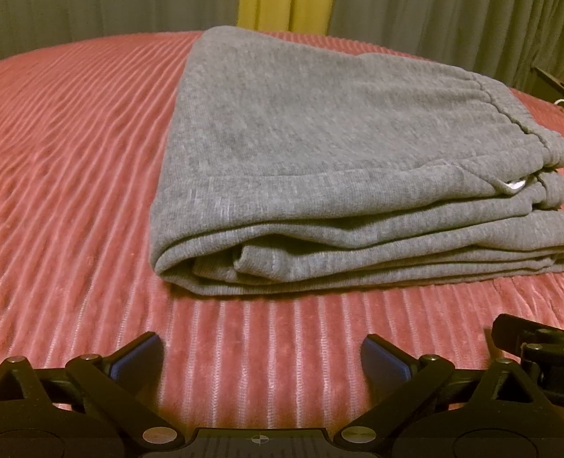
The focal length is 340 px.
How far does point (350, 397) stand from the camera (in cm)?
14.1

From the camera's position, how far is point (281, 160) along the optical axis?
0.606ft

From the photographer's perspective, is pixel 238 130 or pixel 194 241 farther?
pixel 238 130

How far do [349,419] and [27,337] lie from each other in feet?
0.561

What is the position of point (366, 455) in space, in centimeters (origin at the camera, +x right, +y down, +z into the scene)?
(1.7, 4.4, 5.4)

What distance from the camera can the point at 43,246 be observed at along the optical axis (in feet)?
0.584

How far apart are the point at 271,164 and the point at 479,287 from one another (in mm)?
156

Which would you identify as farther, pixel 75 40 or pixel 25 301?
pixel 75 40

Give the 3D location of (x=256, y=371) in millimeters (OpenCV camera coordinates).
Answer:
(-12, 66, 146)

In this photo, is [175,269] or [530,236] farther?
[530,236]

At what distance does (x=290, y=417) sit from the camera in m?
0.133

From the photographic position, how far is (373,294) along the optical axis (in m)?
0.179

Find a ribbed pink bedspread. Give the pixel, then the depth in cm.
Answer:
(32, 193), 20.6 cm

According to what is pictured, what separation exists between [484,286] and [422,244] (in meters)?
0.073

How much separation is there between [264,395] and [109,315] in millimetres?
90

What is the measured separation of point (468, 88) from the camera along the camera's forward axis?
0.896ft

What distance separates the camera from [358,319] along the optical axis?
168 mm

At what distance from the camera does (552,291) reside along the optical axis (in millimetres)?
204
